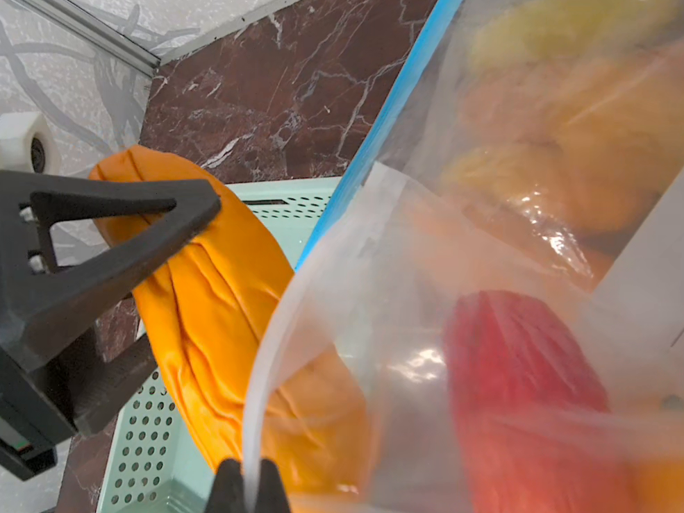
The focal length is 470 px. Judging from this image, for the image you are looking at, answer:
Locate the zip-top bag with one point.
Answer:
(421, 253)

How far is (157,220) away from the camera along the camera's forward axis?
0.155 m

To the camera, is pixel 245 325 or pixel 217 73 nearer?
pixel 245 325

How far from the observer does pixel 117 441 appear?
0.464 meters

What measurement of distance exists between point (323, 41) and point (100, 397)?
1.549 ft

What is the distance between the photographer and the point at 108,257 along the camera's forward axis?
140 mm

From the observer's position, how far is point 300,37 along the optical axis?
0.558 meters

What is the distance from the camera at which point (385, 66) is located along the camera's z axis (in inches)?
18.78

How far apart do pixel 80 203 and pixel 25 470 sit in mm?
89

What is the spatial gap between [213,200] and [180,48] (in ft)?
2.257

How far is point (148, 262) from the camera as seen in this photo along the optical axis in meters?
0.146

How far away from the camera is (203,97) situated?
2.130 ft

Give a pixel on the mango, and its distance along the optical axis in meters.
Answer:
(212, 310), 0.165 meters

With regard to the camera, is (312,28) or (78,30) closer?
(312,28)

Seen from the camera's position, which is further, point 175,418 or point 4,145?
point 175,418

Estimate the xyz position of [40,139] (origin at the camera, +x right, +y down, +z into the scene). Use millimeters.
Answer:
(-149, -54, 203)

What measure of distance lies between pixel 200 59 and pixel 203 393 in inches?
24.91

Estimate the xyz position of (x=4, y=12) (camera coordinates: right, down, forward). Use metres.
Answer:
(-0.507, -0.345, 0.592)

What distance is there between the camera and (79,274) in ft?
0.437
